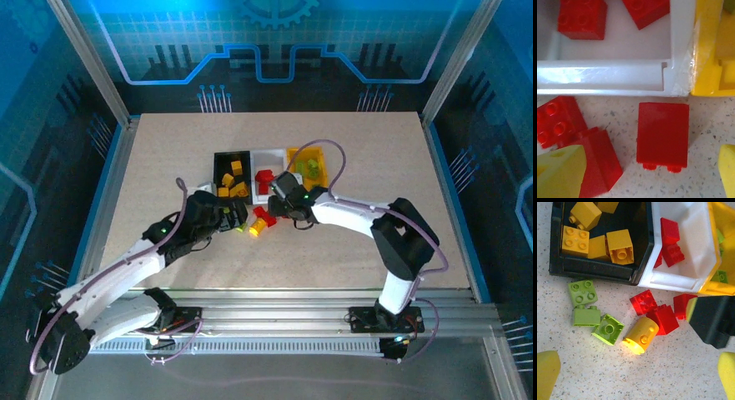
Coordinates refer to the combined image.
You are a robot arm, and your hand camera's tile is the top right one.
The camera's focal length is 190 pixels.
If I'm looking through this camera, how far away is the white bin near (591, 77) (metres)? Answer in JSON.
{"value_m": 0.12}
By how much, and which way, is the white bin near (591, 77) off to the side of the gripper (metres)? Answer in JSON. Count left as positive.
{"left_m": 0.04}
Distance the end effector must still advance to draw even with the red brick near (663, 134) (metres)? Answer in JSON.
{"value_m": 0.02}
